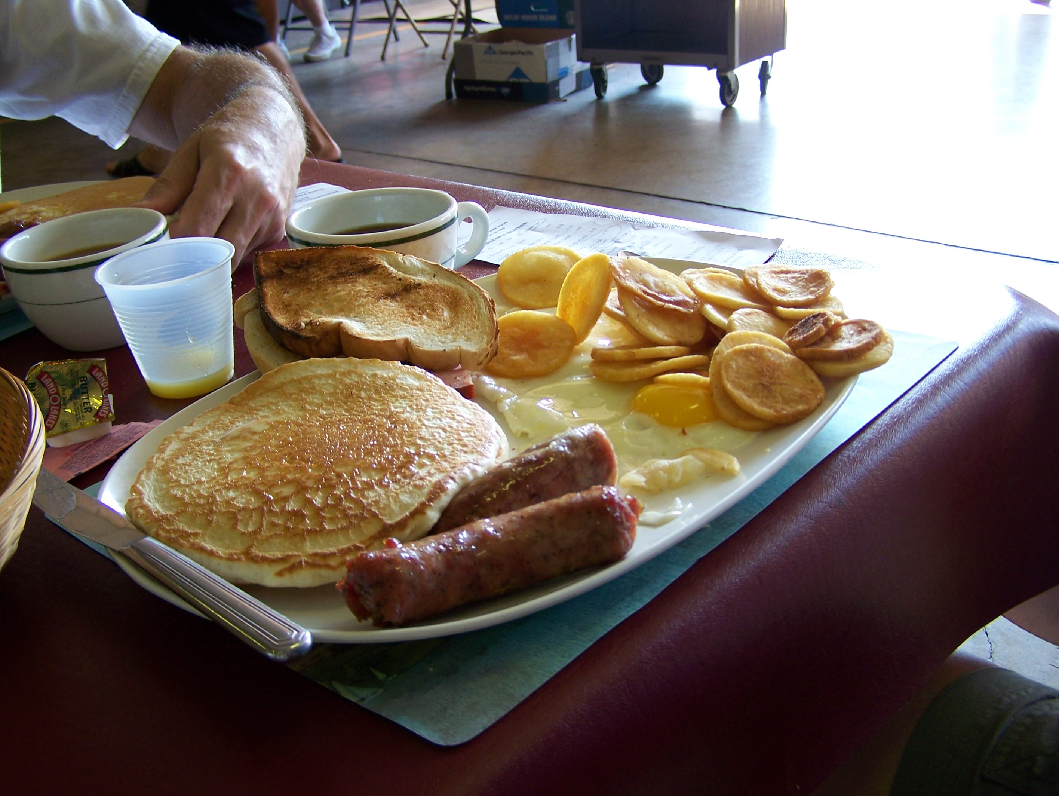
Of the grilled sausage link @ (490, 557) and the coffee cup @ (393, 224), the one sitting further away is the coffee cup.
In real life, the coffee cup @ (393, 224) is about 12.0 cm long.
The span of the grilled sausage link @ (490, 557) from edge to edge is 2.6 cm.
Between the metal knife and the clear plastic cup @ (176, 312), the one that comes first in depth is the metal knife.
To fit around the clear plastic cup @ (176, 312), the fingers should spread 5.6 cm.
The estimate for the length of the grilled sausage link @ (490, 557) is 10.4 cm.
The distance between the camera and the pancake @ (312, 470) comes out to 42.5 cm.
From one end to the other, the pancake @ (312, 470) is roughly 14.9 cm.
